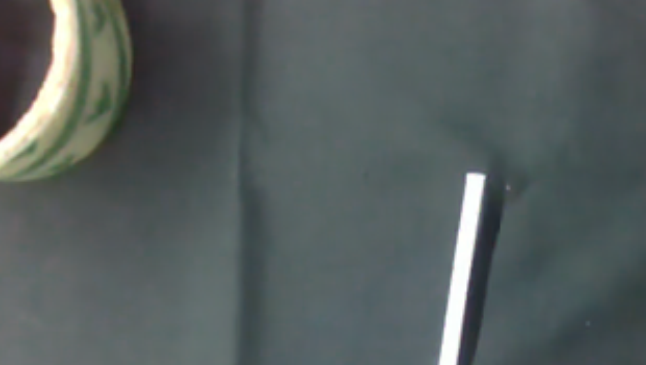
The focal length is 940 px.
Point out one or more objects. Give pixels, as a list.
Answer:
- thin white stick (453,351)

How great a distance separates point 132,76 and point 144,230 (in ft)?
0.175

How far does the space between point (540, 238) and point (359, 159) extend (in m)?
0.068

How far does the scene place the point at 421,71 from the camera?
328 mm

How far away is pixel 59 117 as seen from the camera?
0.922 ft

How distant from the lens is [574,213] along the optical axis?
1.046ft

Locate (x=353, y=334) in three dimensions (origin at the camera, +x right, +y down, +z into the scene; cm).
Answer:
(1.0, 5.2, 32.0)

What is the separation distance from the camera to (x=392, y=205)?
1.063 feet

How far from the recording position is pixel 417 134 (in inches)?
12.83

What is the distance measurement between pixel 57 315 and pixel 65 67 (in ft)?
0.316

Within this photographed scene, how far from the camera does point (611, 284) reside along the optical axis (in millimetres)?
315

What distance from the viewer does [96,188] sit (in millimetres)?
332

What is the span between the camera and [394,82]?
1.078 feet

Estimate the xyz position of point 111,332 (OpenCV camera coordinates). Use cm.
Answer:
(-7.2, 5.1, 32.6)

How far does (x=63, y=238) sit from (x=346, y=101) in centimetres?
10.7
